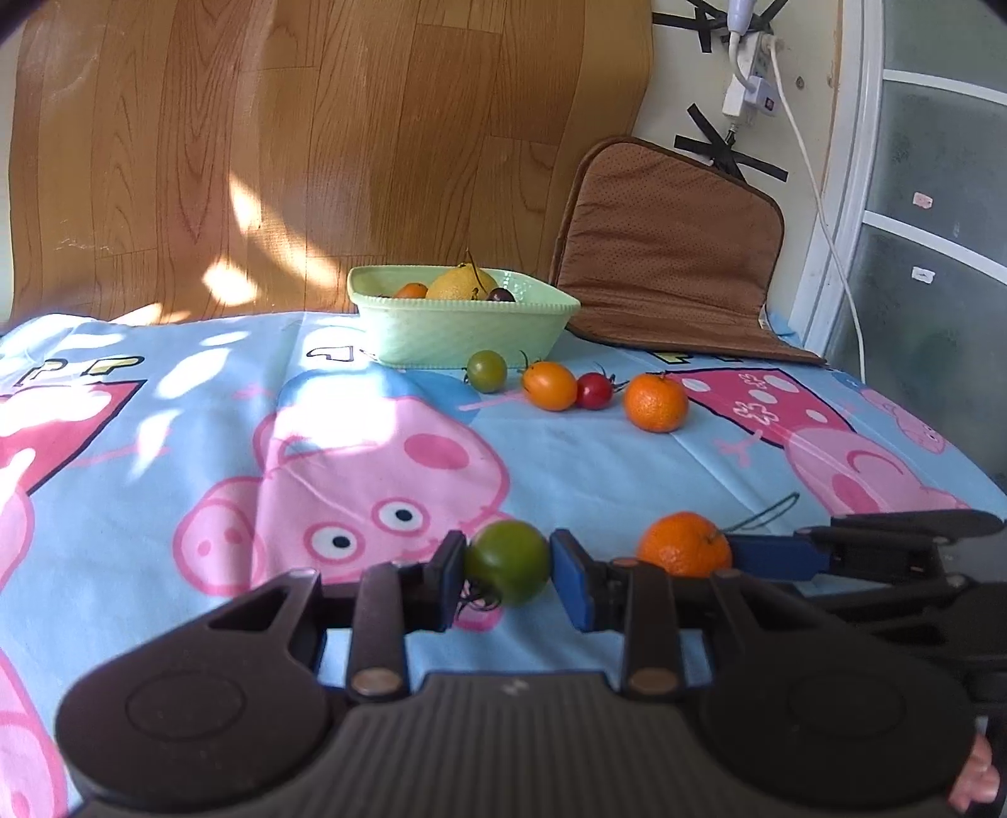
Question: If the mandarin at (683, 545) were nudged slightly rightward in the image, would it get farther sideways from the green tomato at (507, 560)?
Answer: Yes.

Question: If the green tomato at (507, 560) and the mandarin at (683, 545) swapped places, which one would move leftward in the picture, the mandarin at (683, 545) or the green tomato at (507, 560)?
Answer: The mandarin.

